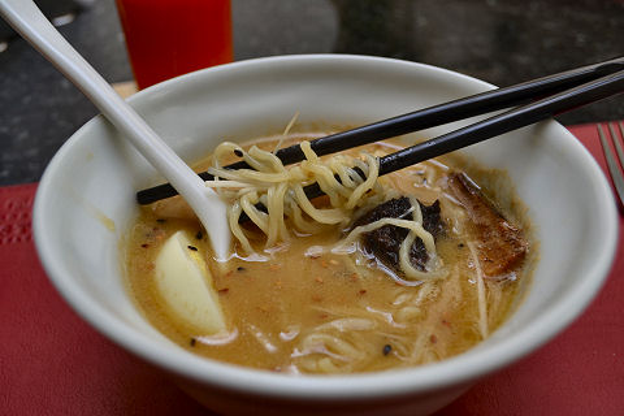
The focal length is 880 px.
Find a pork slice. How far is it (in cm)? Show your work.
Position in the image: (489, 229)
Edge pixels: (455, 173), (512, 269)
Size in pixels = √((512 − 455)² + (269 − 173)²) = 112 px
Real size ≈ 4.8 cm
Depth = focal length × real size ÷ size in pixels = 880 × 4.8 ÷ 112 = 37.7 cm
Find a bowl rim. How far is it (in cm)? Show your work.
Position in the image: (350, 381)
Edge pixels: (48, 272), (584, 303)
Size in pixels = √((584 − 48)² + (303 − 272)²) = 537 px
Real size ≈ 16.5 cm
Depth = focal length × real size ÷ size in pixels = 880 × 16.5 ÷ 537 = 27.0 cm
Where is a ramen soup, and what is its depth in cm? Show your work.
Position in the image: (334, 263)
Edge pixels: (128, 271), (533, 255)
Size in pixels = √((533 − 128)² + (271 − 255)²) = 405 px
Real size ≈ 16.8 cm
Depth = focal length × real size ÷ size in pixels = 880 × 16.8 ÷ 405 = 36.5 cm
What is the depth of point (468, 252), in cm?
37.6
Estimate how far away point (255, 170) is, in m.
0.392
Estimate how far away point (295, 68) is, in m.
0.420
